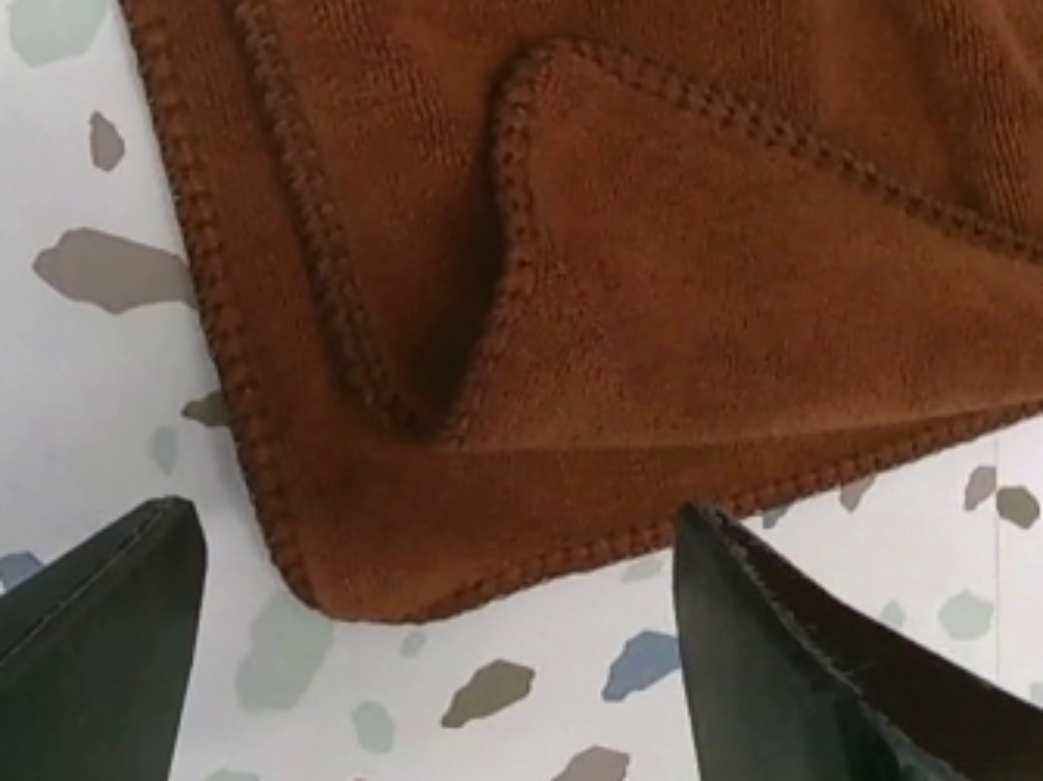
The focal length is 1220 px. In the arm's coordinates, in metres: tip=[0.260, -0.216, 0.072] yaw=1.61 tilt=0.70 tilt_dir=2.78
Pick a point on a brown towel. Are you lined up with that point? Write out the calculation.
Brown towel: pixel (751, 35)
Spot straight below the gripper: (339, 406)
Error right in the image ~ 0.072 m
Error up in the image ~ 0.060 m
Image right, in the arm's axes = (cos(yaw), sin(yaw)) = (cos(1.61), sin(1.61)) = (-0.039, 0.999)
Image up, in the arm's axes = (-sin(yaw), cos(yaw)) = (-0.999, -0.039)
Move = error right * image right + error up * image up = 0.072 * (-0.039, 0.999) + 0.060 * (-0.999, -0.039) = (-0.063, 0.070) m
Goal = tip + move = (0.260, -0.216) + (-0.063, 0.070) = (0.197, -0.146) m
Length of the move = sqrt((-0.063)**2 + 0.070**2) = 0.094 m
Lined up (within 0.02 m)? 0.094 >= 0.02, so no
